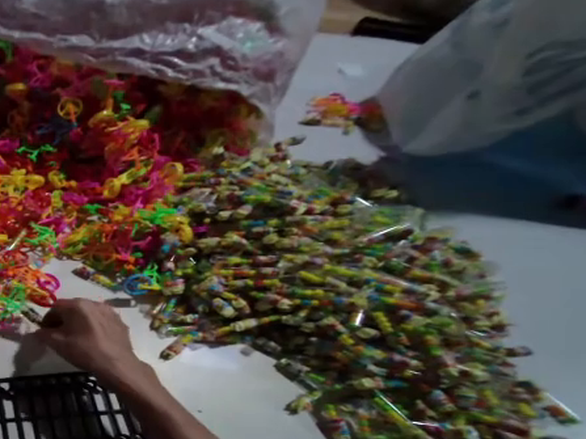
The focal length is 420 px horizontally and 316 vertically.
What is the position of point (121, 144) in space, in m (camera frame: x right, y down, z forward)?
(-0.167, -0.134, 0.551)

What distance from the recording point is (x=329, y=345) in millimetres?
493

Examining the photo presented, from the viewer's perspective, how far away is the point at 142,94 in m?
0.60

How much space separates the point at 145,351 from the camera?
42.4 centimetres

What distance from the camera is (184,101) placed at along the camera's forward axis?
0.63 metres

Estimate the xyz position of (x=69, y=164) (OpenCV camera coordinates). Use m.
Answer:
(-0.240, -0.120, 0.568)

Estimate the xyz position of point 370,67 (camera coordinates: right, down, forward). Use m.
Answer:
(0.101, -0.338, 1.109)

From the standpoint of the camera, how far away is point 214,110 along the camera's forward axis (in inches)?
26.20

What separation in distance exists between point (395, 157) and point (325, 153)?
9.0 cm

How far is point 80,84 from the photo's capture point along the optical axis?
0.56 meters

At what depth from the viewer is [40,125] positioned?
1.735 ft

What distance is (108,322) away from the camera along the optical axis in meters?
0.33

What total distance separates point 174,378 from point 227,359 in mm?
63

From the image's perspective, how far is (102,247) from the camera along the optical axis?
0.49 metres
